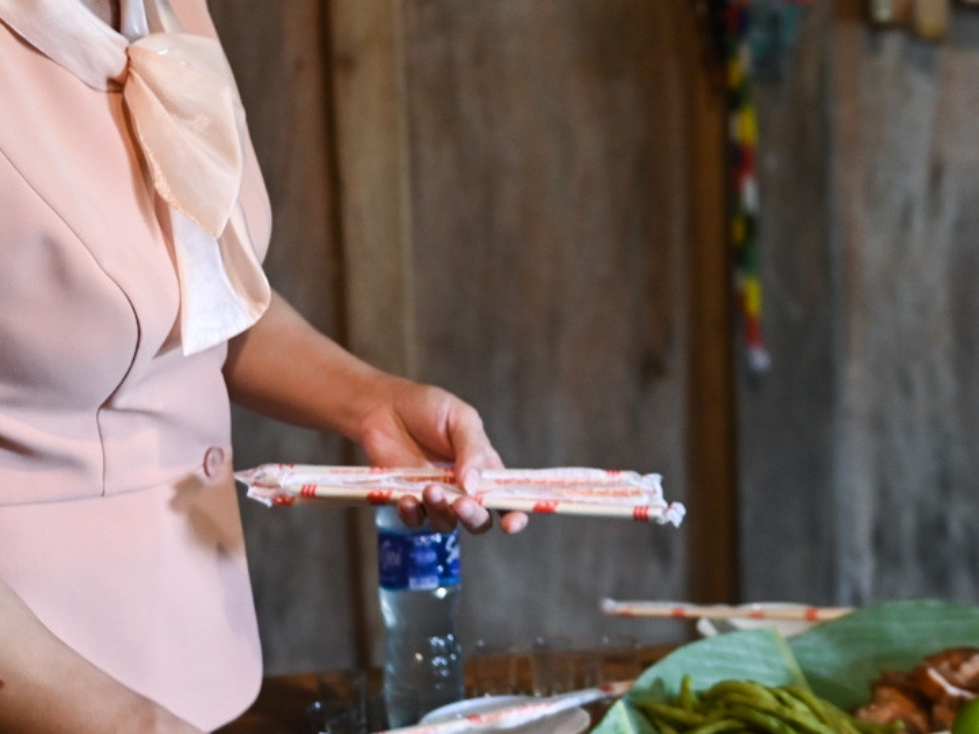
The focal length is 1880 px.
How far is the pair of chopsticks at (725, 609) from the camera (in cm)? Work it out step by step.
Endpoints: (600, 606), (849, 612)
Actual size ≈ 29.0 cm
Apparent size = √((849 − 600)² + (612 − 606)²) = 249 px
Depth = focal length × actual size ÷ apparent size = 1880 × 29.0 ÷ 249 = 219.0 cm
